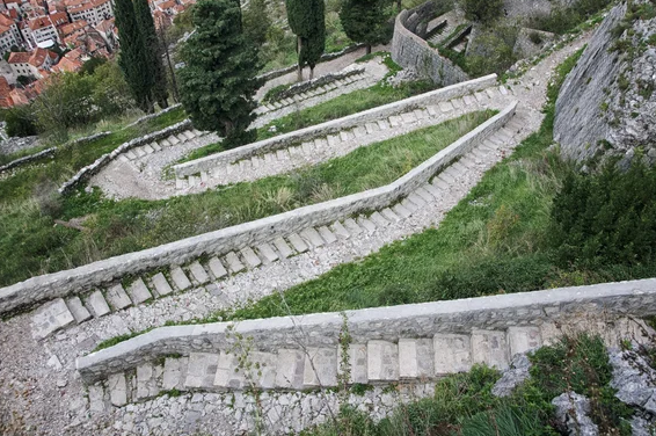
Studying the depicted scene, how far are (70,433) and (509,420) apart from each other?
18.7ft

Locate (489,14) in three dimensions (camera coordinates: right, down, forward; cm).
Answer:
(682, -858, 1856)

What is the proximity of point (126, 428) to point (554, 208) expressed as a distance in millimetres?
7477

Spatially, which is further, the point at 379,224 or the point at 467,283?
the point at 379,224

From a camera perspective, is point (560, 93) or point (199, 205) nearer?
point (199, 205)

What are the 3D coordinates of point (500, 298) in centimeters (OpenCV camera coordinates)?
(240, 112, 617)

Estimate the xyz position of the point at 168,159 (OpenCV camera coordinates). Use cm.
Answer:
(-522, -192, 1459)

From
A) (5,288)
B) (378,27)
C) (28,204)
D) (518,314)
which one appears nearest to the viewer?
(518,314)

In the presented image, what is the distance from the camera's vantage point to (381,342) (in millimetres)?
6527

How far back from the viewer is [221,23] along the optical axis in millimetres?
11594

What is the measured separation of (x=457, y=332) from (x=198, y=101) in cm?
980

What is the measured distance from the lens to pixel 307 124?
15.5 metres

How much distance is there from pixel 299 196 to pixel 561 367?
6.84m

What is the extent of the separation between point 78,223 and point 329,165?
6.38 meters

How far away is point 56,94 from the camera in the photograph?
72.9ft

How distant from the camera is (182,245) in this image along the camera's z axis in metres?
8.24

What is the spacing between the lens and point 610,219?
21.6ft

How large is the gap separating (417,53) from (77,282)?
16321 mm

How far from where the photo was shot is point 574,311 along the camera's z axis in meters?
5.99

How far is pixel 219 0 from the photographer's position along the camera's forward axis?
11.7 meters

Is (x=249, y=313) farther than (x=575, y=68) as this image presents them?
No

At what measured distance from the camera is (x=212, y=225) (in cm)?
918

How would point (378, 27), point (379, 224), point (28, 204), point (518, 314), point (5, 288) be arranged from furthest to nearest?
point (378, 27), point (28, 204), point (379, 224), point (5, 288), point (518, 314)
